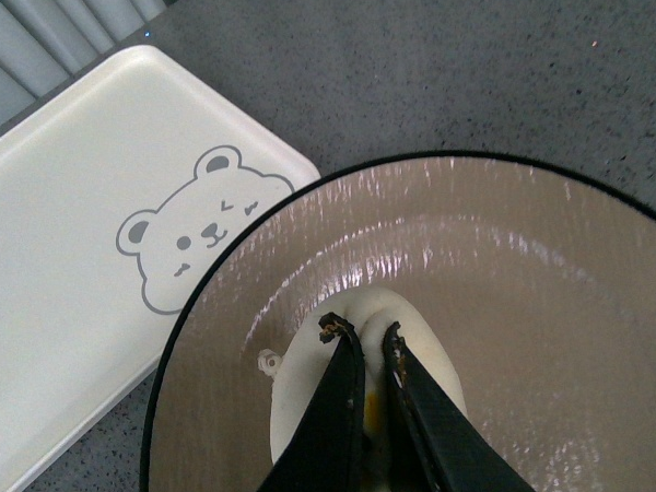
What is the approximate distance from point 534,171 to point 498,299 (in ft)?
0.184

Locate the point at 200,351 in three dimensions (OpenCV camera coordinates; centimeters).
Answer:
(-5.5, 4.6, 18.8)

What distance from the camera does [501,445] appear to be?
161mm

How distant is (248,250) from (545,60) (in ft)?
0.744

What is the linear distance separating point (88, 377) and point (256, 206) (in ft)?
0.462

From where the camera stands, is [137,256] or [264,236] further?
[137,256]

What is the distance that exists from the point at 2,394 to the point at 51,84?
0.993ft

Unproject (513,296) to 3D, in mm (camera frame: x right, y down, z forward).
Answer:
(79, 22, 185)

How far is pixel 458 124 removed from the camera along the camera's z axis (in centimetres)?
27.3

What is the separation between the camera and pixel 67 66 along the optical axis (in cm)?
42.1

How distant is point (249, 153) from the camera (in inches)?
12.13

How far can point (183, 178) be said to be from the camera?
1.027 ft

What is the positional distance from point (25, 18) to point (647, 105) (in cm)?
47.3

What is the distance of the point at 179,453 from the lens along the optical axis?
0.166m

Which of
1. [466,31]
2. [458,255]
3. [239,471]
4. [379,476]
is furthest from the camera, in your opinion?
[466,31]

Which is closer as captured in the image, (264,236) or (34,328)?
(264,236)

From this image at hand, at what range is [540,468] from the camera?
0.154 meters

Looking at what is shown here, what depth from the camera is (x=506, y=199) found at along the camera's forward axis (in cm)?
19.0

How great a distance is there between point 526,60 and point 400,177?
15.4 centimetres

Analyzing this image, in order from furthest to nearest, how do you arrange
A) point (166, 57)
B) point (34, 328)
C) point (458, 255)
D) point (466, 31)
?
point (166, 57) → point (466, 31) → point (34, 328) → point (458, 255)

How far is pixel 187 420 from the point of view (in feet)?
0.570

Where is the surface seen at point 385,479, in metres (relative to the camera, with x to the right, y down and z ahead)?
(0.011, 0.046, 0.084)

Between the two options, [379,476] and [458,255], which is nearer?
[379,476]
